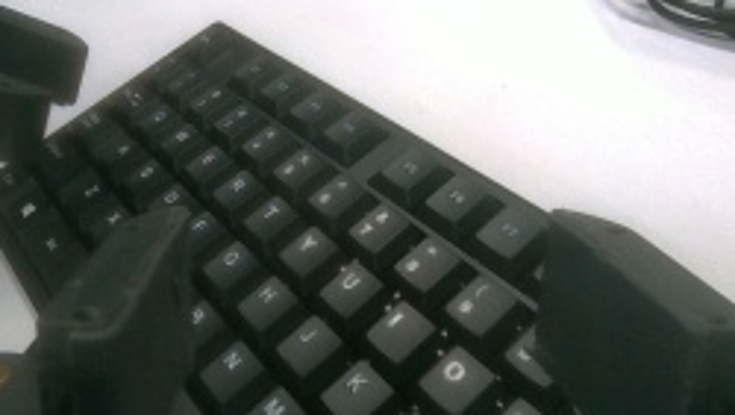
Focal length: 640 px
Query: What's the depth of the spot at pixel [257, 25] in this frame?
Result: 310 mm.
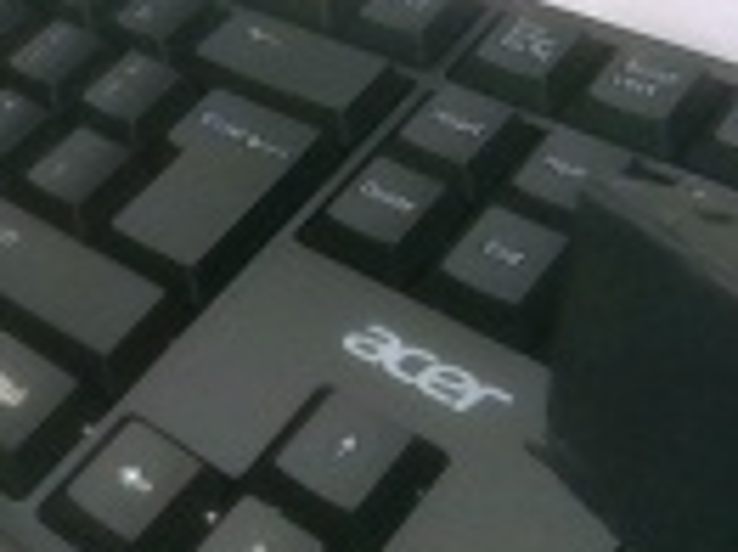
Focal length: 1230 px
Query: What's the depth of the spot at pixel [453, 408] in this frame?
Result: 167 mm.
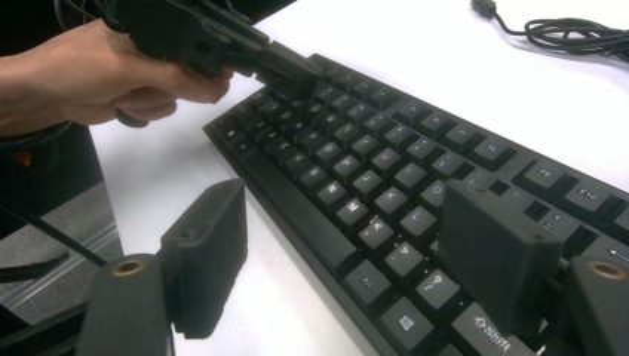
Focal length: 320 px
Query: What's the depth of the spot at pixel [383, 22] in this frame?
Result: 351 mm.
